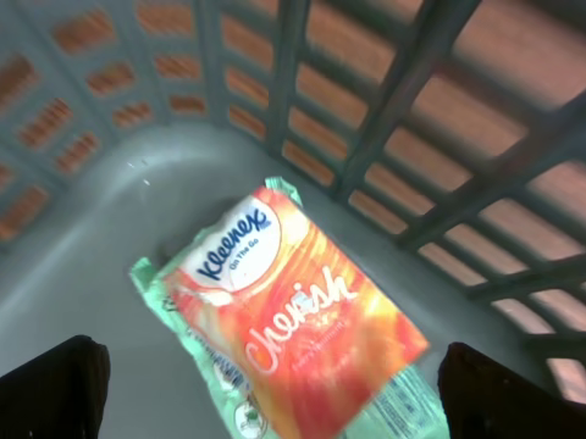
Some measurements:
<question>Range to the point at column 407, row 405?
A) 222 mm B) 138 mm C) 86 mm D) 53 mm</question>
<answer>B</answer>
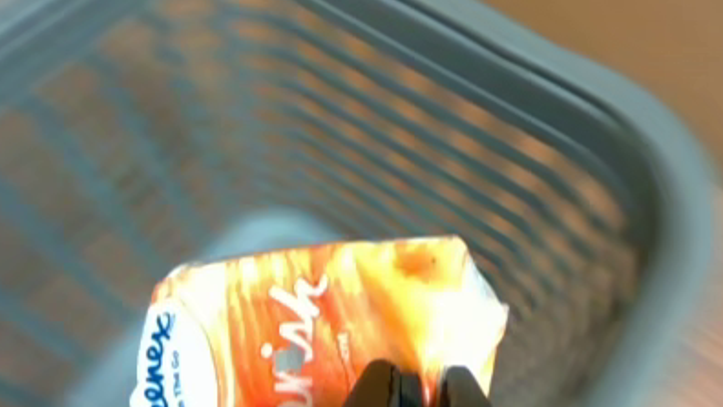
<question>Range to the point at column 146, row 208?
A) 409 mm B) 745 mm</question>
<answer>A</answer>
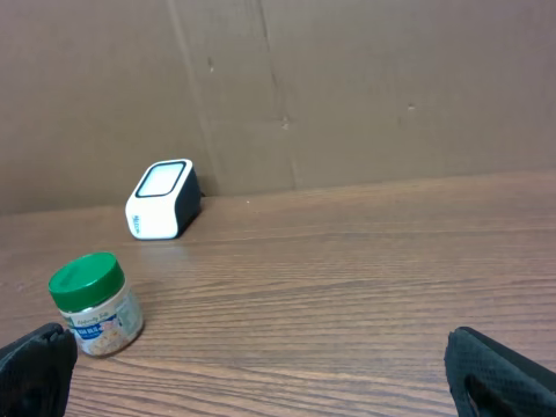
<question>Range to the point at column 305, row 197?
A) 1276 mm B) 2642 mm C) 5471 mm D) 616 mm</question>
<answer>D</answer>
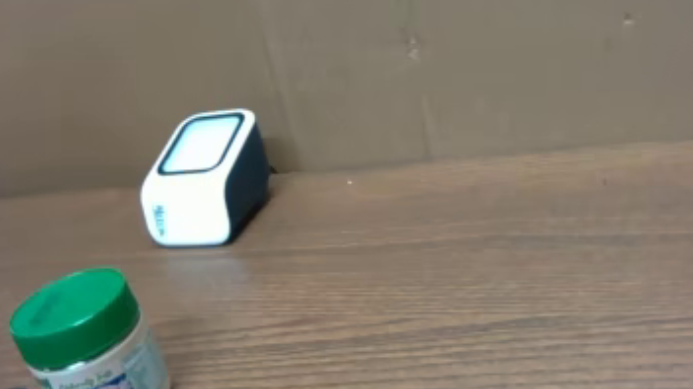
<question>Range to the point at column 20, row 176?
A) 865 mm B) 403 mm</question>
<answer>A</answer>
